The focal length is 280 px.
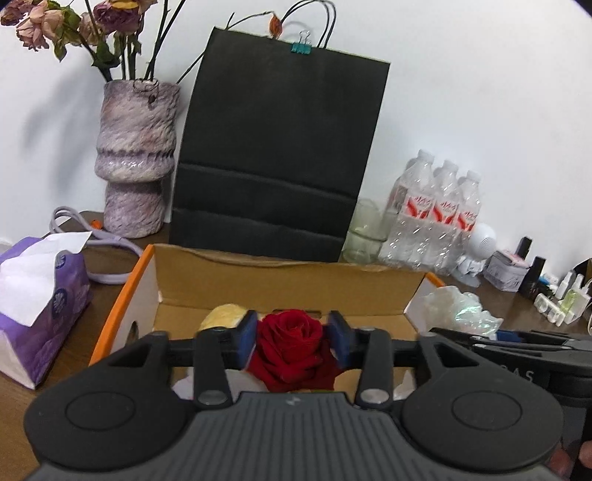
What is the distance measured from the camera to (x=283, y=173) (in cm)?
36.0

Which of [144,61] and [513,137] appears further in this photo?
[513,137]

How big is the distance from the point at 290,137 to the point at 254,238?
0.149 m

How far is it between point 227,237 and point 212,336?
0.301 m

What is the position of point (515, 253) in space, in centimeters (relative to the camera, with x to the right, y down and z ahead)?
(61.3, 1.2, 59.0)

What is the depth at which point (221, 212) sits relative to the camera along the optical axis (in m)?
0.373

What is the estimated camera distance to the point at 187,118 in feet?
1.031

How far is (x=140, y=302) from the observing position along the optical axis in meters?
0.200

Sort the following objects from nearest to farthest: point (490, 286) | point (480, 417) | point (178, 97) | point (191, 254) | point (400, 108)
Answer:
1. point (480, 417)
2. point (191, 254)
3. point (178, 97)
4. point (400, 108)
5. point (490, 286)

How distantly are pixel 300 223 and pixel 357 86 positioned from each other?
0.207 m

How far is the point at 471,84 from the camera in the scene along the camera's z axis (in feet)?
1.317

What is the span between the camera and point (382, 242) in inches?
18.36

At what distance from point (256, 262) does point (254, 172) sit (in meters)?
0.144

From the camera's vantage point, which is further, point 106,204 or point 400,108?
point 400,108

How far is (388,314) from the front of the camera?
347 mm

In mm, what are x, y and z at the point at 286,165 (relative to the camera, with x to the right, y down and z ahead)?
(-11, -110, 356)

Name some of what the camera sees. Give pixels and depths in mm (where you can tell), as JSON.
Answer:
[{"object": "open cardboard box", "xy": [258, 273], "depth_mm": 279}, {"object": "red rose", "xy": [291, 344], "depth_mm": 133}, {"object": "tissue pack", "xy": [40, 303]}]

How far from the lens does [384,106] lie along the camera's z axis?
42.5cm
